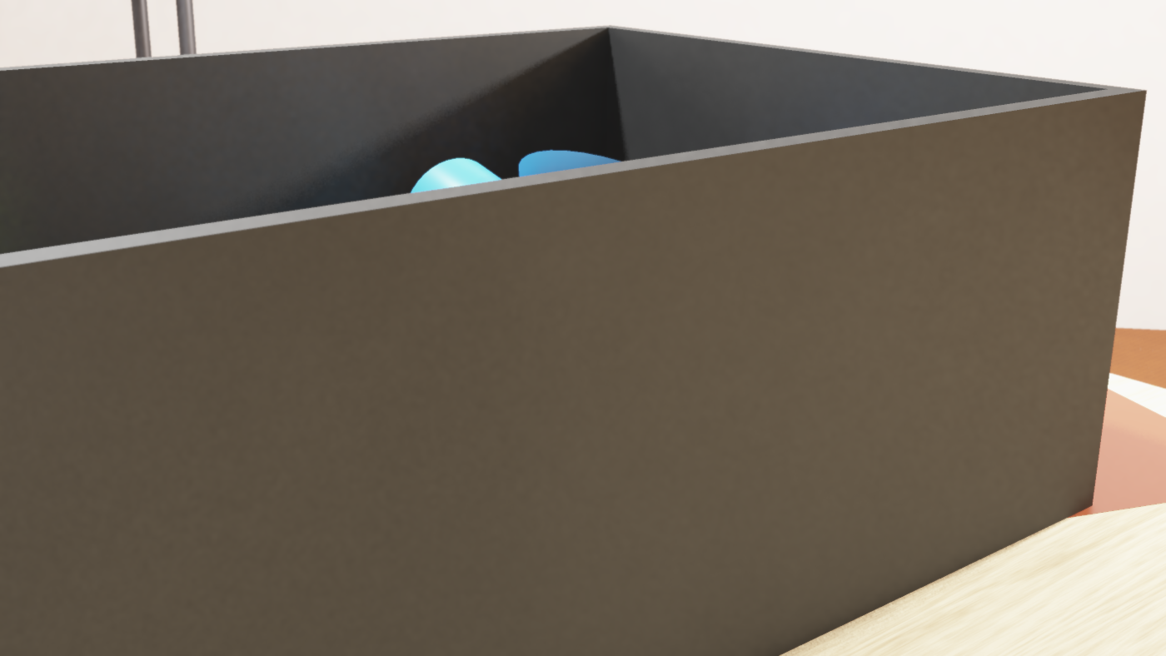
Please compare the spot at (x=1025, y=303) and the spot at (x=440, y=598) and say which is nearer to the camera.

spot at (x=440, y=598)

which one is more distant the spot at (x=574, y=143) or the spot at (x=811, y=574)

spot at (x=574, y=143)

Range to the spot at (x=373, y=85) (centimeters)? Number only.

83.9

Which of the spot at (x=68, y=261) and the spot at (x=675, y=151) is at the front, depth-wise?

spot at (x=68, y=261)

